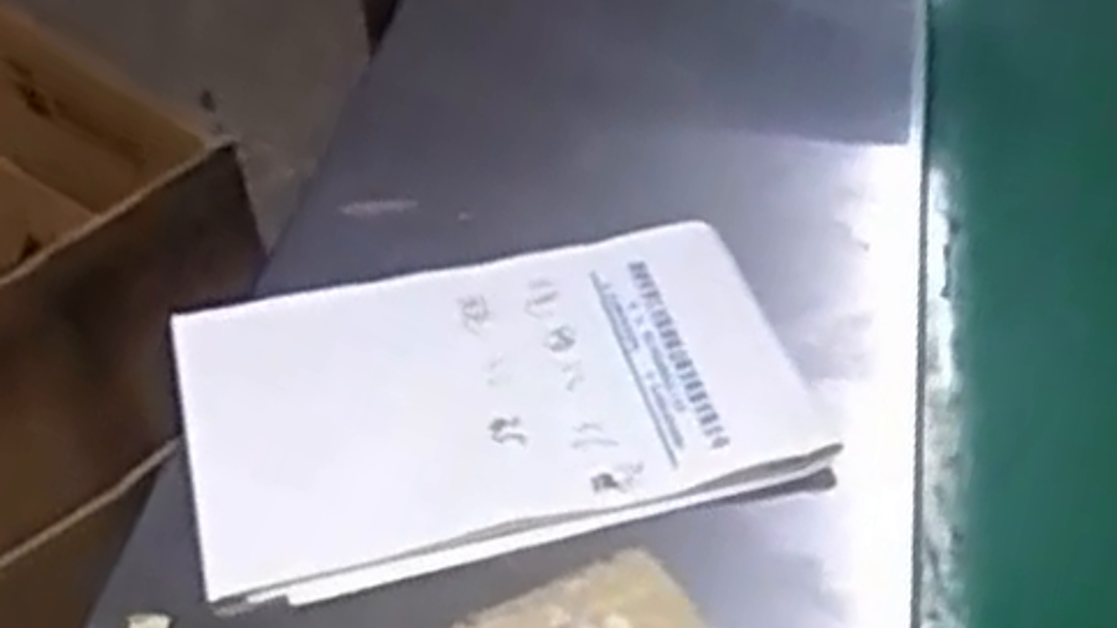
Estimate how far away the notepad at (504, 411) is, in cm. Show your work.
Opposite edges: (188, 469), (786, 353)
True size ~ 20.7 cm
Apparent size = sqrt((786 - 188)**2 + (469 - 353)**2) = 609 px
Focal length ~ 1600 px
Distance = focal length * true size / apparent size = 1600 * 20.7 / 609 = 54.4 cm
